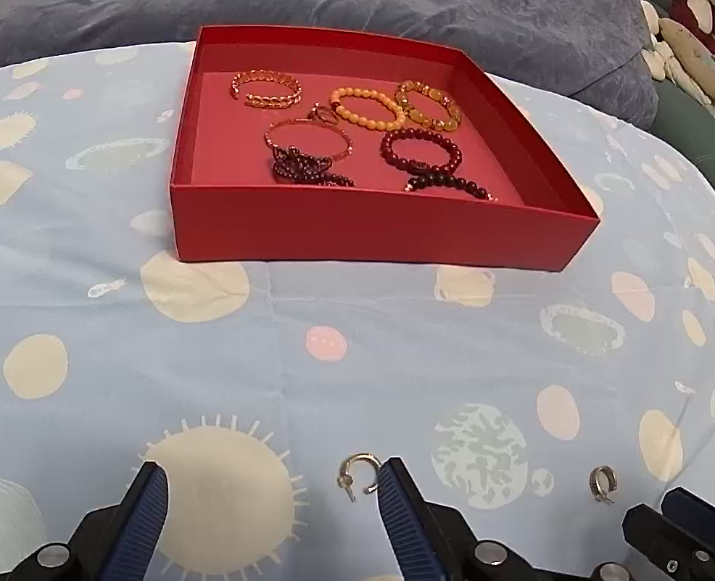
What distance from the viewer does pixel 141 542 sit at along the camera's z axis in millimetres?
81

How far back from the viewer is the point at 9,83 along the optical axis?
1.056ft

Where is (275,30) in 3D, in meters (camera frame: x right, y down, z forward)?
(-0.059, -0.229, 0.340)

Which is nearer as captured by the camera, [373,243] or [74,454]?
[74,454]

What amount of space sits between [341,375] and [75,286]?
140 millimetres

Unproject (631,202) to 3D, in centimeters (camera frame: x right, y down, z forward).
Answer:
(28.2, -9.7, 38.7)

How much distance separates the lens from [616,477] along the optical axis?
19.8 cm

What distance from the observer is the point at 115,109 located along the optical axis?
0.302m

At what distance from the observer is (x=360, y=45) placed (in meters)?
0.366

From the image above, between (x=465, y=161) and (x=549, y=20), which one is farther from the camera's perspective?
(x=549, y=20)

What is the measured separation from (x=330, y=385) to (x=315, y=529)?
0.064 m

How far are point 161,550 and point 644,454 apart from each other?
256 mm

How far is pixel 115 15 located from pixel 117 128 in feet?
2.003

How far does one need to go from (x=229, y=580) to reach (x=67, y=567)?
96mm

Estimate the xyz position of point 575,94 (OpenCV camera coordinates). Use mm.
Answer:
(565, -498, 954)

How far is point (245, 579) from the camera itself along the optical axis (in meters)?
0.135

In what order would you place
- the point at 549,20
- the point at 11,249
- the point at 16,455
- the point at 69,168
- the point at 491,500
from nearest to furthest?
1. the point at 16,455
2. the point at 491,500
3. the point at 11,249
4. the point at 69,168
5. the point at 549,20

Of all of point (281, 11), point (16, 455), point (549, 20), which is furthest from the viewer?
point (549, 20)

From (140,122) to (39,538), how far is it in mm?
287

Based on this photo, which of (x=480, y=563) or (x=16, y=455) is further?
(x=16, y=455)

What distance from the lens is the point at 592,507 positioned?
0.604 ft

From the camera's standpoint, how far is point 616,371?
0.242 meters

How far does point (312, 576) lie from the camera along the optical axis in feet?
0.465
